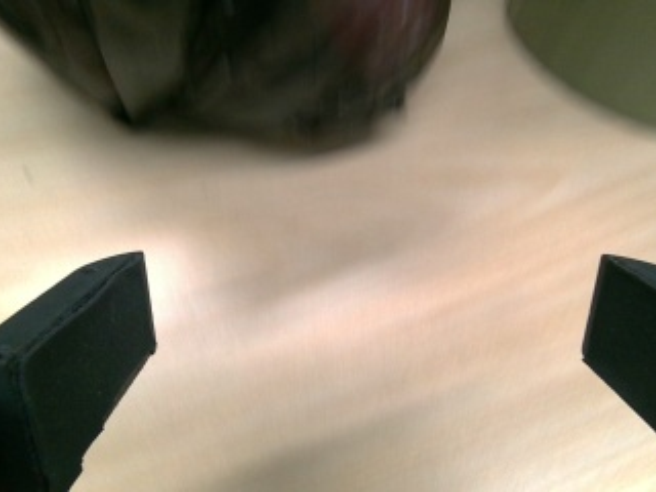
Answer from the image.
How far is the spot at (355, 208) away from the spot at (624, 445) in inches?

4.7 inches or so.

What's the camera's distance to the spot at pixel (652, 62) in inches?

About 7.3 inches from the camera.

How long would a straight line from the spot at pixel (652, 62) to the spot at (359, 265) be in inches?

Approximately 6.0 inches.

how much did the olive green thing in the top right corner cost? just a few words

can't tell from a photo

Need depth of the spot at (355, 208) from the camera. I need it in inches.

Roughly 6.9 inches.

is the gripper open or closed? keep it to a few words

it's open

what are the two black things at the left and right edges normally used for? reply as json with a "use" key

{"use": "gripping and holding objects"}

